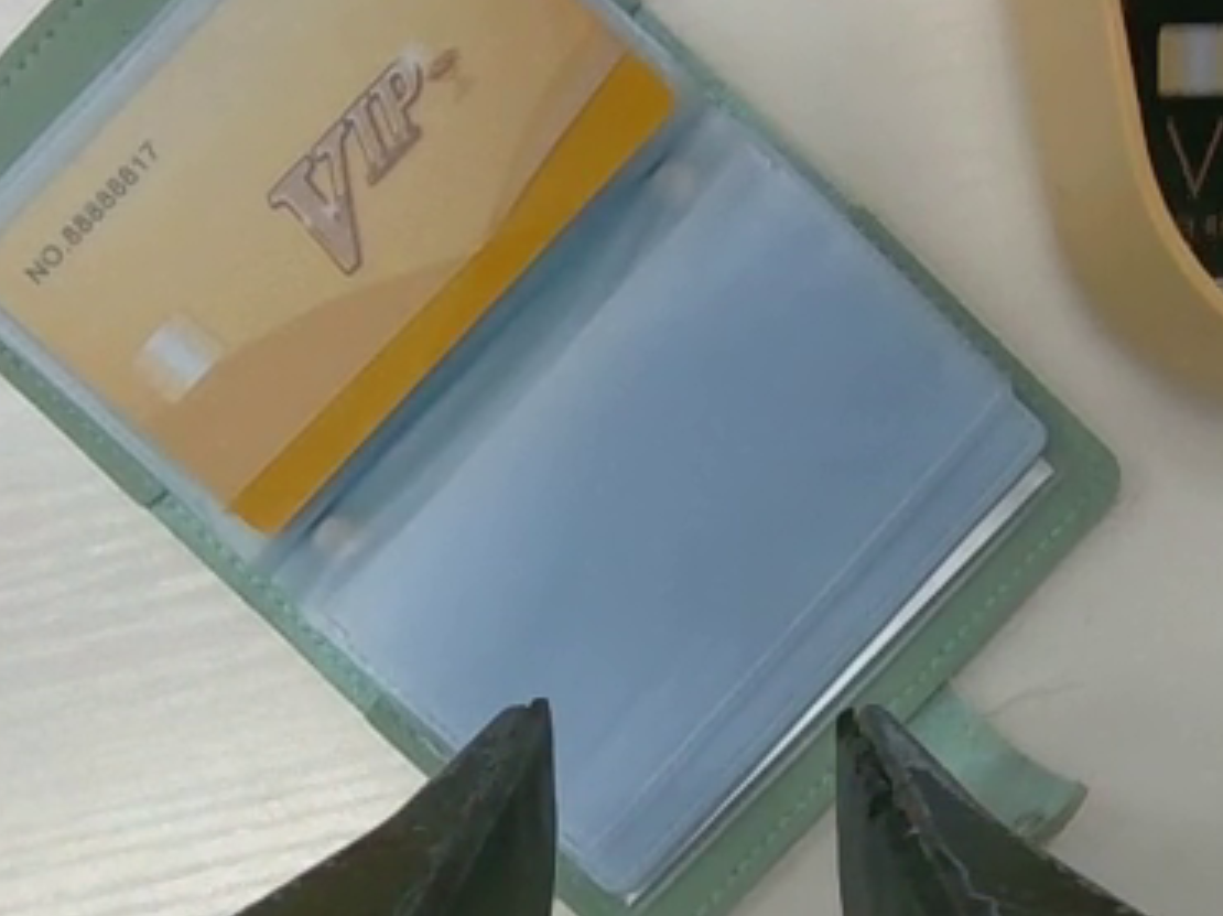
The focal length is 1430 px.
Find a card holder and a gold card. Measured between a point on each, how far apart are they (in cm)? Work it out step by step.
Card holder: at (523, 381), depth ~ 20.4 cm
Gold card: at (252, 259), depth ~ 19.7 cm
Difference across the image ~ 4.0 cm
Depth difference = 20.4 - 19.7 = 0.7 cm
Straight-line distance = sqrt(difference across the image**2 + depth difference**2) = sqrt(4.0**2 + 0.7**2) = 4.1 cm
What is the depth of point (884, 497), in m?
0.209
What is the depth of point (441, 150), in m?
0.198
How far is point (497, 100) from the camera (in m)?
0.199
